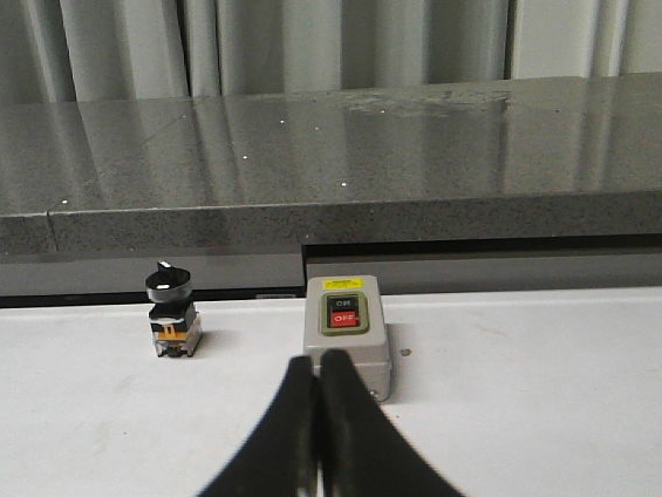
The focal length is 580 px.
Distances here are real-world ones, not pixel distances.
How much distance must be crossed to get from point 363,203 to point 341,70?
0.655 meters

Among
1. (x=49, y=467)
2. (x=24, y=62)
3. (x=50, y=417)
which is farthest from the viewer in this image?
(x=24, y=62)

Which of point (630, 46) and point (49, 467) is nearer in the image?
point (49, 467)

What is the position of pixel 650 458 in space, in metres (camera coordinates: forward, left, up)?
(0.350, -0.188, -0.124)

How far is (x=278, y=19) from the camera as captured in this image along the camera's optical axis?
108.1 centimetres

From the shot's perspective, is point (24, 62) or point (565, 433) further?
point (24, 62)

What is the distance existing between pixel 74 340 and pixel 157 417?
5.67 inches

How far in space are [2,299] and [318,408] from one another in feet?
1.848

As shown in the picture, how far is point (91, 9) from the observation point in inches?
40.89

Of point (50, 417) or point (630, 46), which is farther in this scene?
point (630, 46)

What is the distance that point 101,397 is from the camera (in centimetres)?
42.2

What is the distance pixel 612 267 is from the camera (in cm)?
53.1

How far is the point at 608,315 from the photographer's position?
495 mm

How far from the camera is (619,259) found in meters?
0.527

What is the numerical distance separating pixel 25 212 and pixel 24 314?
0.328 ft

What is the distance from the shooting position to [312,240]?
20.18 inches

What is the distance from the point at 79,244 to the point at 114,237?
0.034 metres

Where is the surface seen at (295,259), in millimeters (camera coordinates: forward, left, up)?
(535, 33, -10)

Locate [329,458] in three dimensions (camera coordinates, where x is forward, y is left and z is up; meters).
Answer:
(0.088, 0.000, -0.032)

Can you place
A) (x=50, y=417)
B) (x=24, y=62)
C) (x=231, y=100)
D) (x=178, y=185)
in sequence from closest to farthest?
(x=50, y=417)
(x=178, y=185)
(x=231, y=100)
(x=24, y=62)

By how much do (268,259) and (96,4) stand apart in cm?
77.2

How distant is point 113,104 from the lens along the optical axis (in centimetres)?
103.0

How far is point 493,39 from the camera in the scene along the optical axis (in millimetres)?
1058
